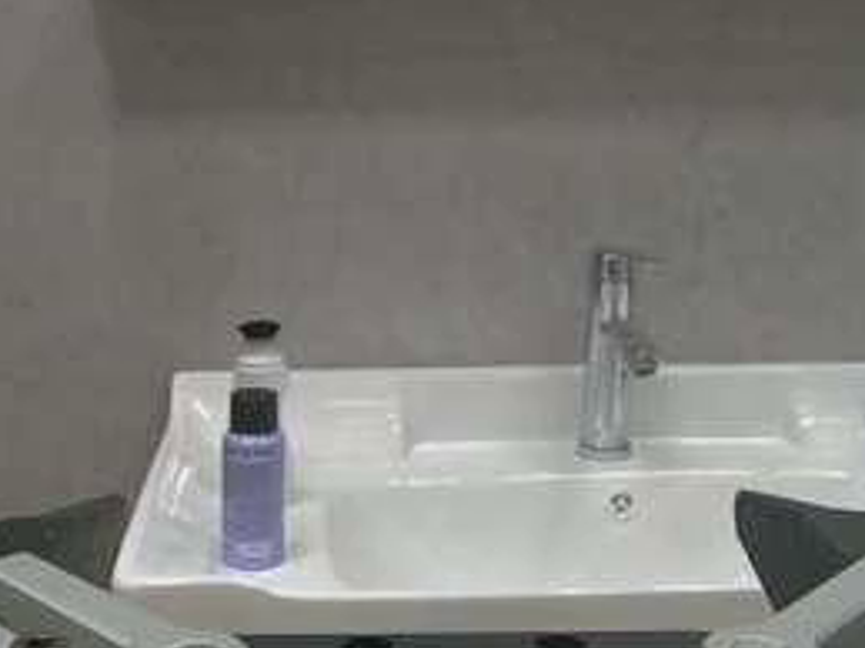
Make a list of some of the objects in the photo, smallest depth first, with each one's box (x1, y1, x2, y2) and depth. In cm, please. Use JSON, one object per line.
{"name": "purple bottle", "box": [220, 387, 287, 571], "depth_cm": 89.3}
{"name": "chrome faucet", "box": [578, 251, 658, 461], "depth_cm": 115.8}

